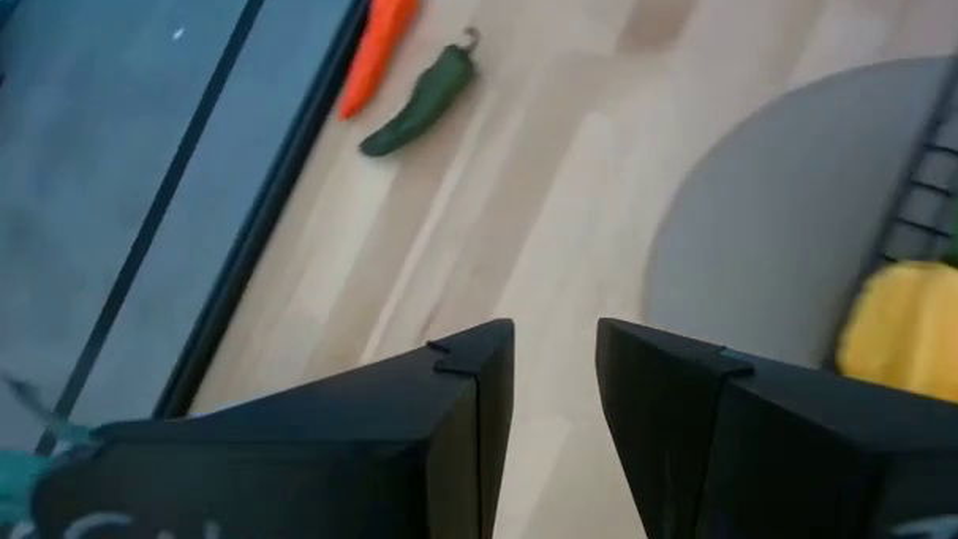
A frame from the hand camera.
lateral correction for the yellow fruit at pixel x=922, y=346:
right
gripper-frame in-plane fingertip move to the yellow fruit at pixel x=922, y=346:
right: 22.2 cm and down: 8.8 cm
